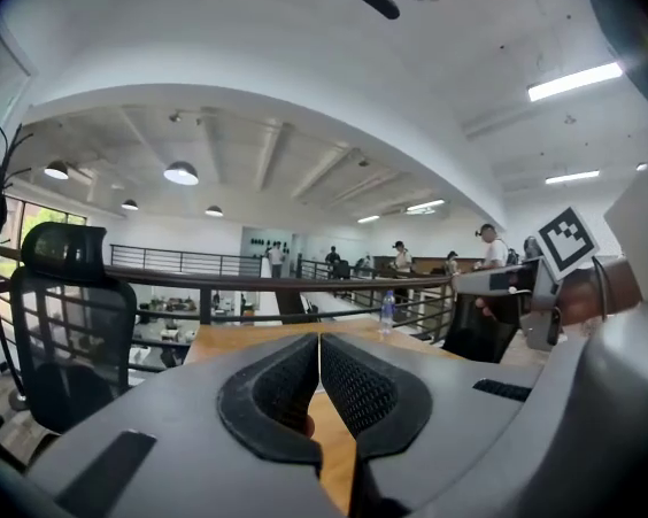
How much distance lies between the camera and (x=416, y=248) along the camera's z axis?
5497 mm

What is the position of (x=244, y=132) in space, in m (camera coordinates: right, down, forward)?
(-1.713, -2.741, 2.988)

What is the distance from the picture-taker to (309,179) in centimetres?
477.9

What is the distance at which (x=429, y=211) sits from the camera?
4.635 meters

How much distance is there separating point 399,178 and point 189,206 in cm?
643.1

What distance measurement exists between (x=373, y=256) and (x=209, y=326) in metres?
6.305

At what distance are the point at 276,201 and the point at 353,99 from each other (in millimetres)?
4992

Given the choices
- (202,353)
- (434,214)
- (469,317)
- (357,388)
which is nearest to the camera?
(357,388)

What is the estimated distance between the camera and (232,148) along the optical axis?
11.400 ft

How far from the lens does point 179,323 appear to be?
10.338ft

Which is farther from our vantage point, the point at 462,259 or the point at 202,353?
the point at 462,259

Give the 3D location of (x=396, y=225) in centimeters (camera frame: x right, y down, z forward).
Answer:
(265.1, -118.4, 599.0)

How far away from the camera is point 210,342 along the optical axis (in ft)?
1.879

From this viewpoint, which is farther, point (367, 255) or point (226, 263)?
point (367, 255)

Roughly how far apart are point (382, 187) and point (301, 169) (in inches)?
95.03

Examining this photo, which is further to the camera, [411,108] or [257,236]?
[257,236]

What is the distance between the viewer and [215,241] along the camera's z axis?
5.207 metres

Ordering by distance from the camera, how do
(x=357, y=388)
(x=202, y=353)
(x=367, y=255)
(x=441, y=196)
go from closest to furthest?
(x=357, y=388)
(x=202, y=353)
(x=441, y=196)
(x=367, y=255)

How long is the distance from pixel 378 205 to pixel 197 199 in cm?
617.8

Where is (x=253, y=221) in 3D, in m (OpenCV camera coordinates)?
(-2.368, -1.264, 5.444)

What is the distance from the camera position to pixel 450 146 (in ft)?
6.290

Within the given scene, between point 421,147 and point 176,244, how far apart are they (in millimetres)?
6776

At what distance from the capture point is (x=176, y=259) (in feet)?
15.533
